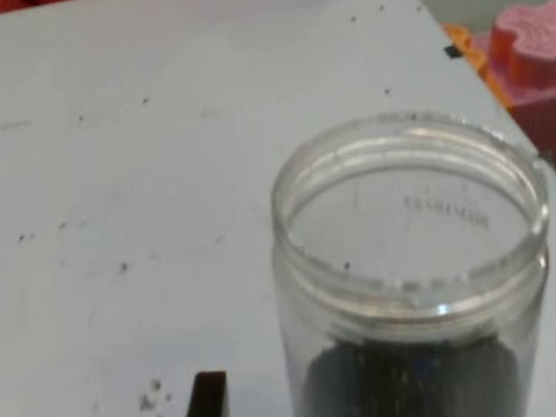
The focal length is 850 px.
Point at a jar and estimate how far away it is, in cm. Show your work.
Location: (412, 332)
Endpoints: (279, 326), (537, 321)
Size in the image = sqrt((537 - 279)^2 + (326 - 321)^2) = 258 px
True size: about 5.9 cm
Distance from the camera = focal length * true size / size in the image = 850 * 5.9 / 258 = 19.4 cm
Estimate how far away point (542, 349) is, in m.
0.383
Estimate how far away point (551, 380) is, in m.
0.370
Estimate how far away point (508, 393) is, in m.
0.204
